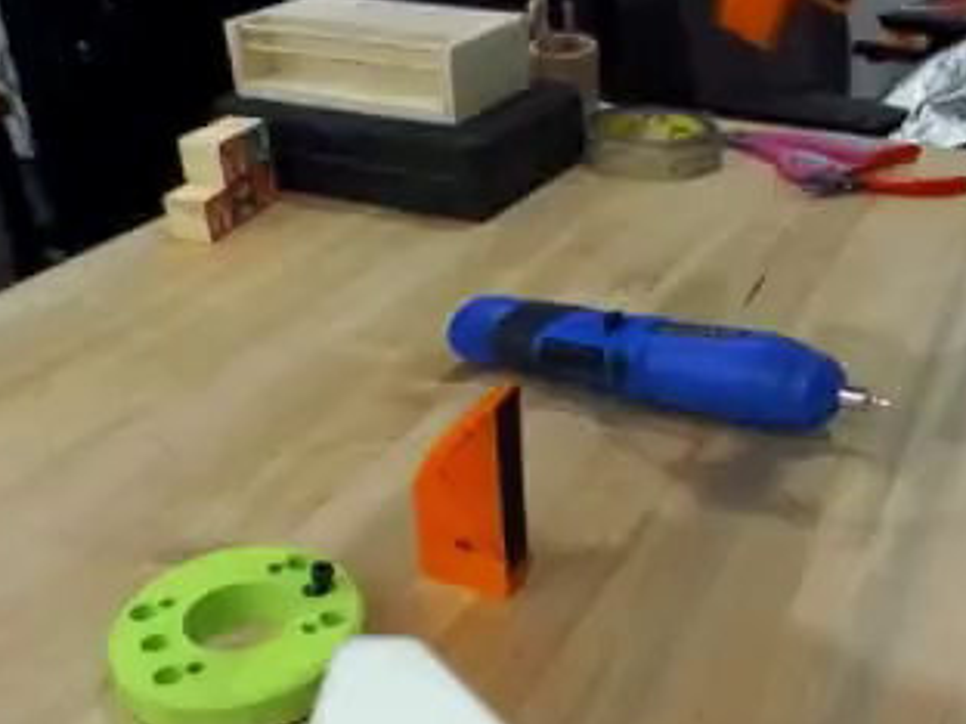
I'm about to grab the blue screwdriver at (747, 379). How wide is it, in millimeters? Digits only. 40
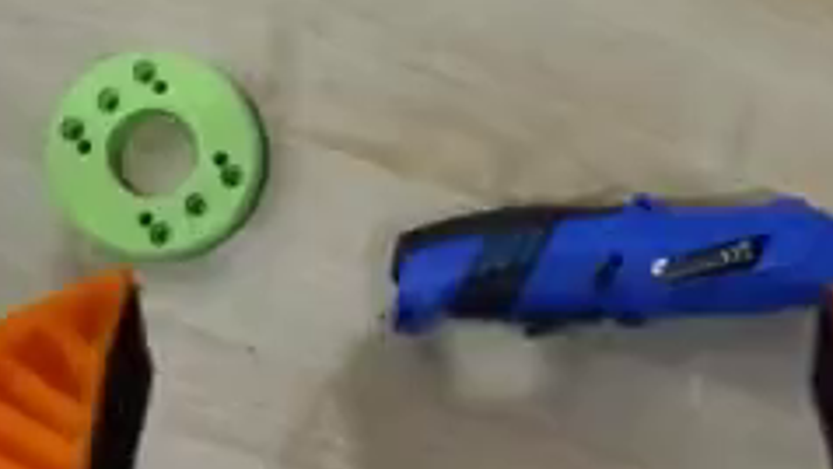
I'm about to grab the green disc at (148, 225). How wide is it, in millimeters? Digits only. 90
